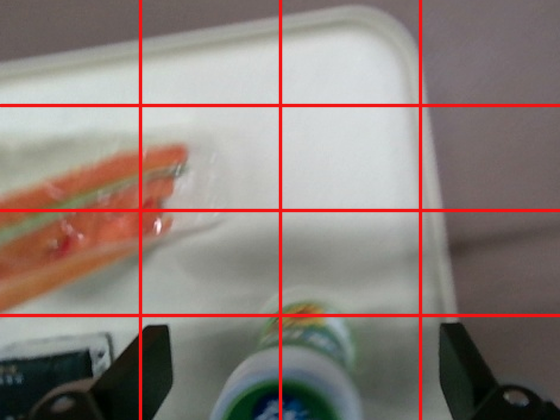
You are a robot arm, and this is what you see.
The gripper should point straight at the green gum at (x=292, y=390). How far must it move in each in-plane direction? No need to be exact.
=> left by 6 mm, down by 20 mm
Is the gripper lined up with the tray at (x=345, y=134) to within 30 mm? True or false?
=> false
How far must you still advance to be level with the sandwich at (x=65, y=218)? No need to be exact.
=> 28 mm
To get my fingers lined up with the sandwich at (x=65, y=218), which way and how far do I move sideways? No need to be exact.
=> left by 98 mm
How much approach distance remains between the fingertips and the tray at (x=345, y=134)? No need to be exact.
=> 94 mm
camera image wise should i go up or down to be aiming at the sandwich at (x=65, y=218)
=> up
